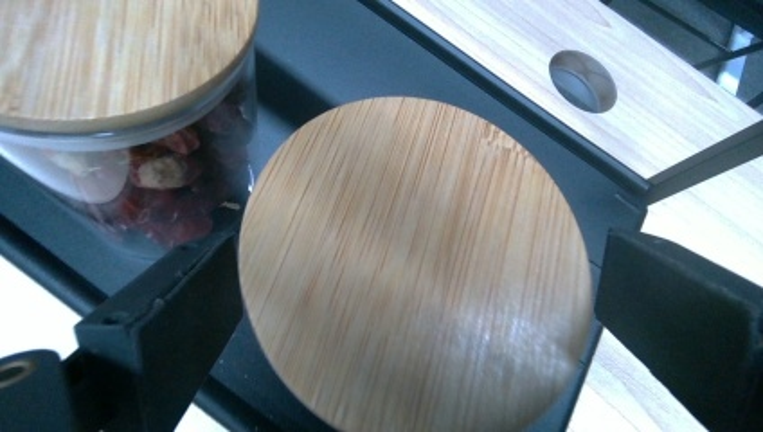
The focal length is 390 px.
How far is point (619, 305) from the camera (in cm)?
8.4
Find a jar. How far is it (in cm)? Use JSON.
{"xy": [128, 96], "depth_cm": 7.0}
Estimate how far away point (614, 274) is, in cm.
8.5
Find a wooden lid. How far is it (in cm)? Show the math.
Position in the image: (414, 261)
Edges: (240, 263), (587, 263)
Apparent size = 587 − 240 = 347 px
Actual size ≈ 6.7 cm
Depth = focal length × actual size ÷ apparent size = 390 × 6.7 ÷ 347 = 7.5 cm
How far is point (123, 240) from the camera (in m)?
0.126
